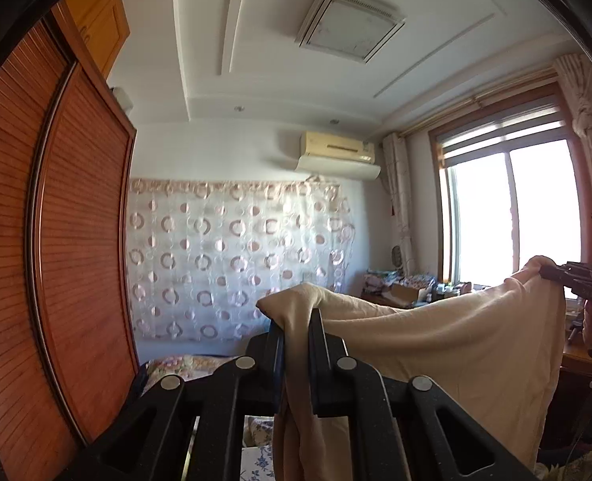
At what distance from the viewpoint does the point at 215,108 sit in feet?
6.408

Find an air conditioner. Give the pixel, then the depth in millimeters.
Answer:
(338, 152), 2278 millimeters

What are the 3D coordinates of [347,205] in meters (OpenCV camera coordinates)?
(0.512, -0.353, 2.422)

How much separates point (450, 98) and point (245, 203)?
204.8 cm

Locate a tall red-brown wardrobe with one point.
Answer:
(73,247)

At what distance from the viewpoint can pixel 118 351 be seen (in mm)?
825

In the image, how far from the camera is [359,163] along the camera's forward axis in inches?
89.11

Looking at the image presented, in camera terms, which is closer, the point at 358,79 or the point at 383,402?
the point at 383,402

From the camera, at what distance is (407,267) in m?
2.227

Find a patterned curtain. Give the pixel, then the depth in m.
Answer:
(231, 259), 2.072 m

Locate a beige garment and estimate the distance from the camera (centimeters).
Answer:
[441, 346], 11.5 centimeters

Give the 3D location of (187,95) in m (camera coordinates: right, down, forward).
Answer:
(-0.917, -1.253, 1.691)

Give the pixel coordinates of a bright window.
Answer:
(509, 215)

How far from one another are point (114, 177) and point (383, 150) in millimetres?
2513

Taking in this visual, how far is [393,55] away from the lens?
4.187ft

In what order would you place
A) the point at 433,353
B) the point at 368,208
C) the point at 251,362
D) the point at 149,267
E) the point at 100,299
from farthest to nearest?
the point at 368,208
the point at 149,267
the point at 100,299
the point at 433,353
the point at 251,362

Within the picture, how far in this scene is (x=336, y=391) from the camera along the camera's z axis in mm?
63

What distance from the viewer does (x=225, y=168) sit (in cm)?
208.0

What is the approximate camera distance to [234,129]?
83.65 inches

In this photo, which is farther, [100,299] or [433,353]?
[100,299]

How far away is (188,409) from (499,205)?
2198 mm

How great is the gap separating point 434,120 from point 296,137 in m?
1.369
